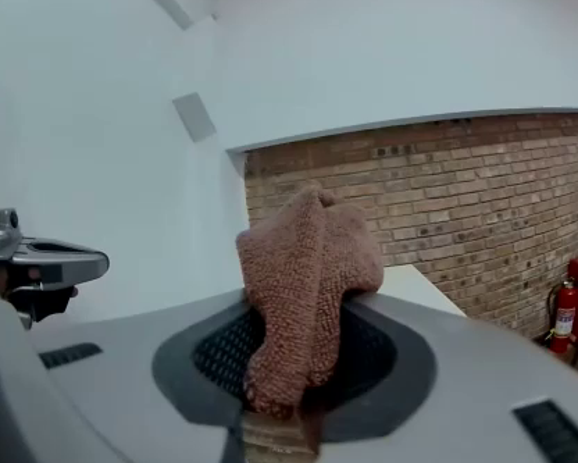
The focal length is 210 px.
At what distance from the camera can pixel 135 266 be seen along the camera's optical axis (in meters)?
0.69

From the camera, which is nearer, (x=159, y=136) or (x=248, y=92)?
(x=159, y=136)

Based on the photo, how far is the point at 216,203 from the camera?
963 mm

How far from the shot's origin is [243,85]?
93.8 centimetres

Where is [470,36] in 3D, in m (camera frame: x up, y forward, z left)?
(0.974, 0.590, -0.985)

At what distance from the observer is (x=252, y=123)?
0.95 metres

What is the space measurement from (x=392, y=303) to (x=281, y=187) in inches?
41.59

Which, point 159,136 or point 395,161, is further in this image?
point 395,161

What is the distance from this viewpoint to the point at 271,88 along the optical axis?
0.90m

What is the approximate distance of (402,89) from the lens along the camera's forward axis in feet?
2.46

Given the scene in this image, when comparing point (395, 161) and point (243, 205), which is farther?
point (243, 205)

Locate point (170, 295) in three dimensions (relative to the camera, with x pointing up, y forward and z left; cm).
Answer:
(-28.0, 82.7, 48.7)

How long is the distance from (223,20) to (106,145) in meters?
1.17

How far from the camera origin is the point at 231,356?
86mm

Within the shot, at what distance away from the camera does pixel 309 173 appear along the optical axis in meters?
1.06

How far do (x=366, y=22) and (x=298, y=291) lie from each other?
4.400ft

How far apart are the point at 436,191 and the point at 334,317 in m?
1.10

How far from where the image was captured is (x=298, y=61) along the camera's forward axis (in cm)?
85.2

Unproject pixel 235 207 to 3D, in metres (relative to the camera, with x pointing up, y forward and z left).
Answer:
(0.118, 1.080, 0.279)

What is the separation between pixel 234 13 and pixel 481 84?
155.4 cm

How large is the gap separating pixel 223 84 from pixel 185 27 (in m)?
0.46
